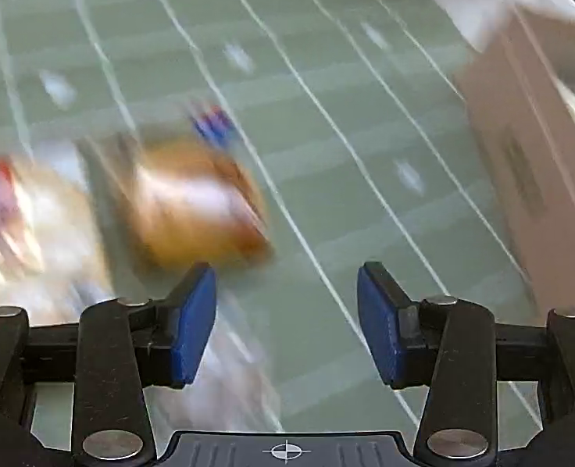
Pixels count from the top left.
Looking through the camera, point (18, 363) is about 8.2 cm away.
Point (131, 279) lies at roughly 22.0 cm from the camera.
The distance from the camera to point (369, 66) is 33.2 cm.
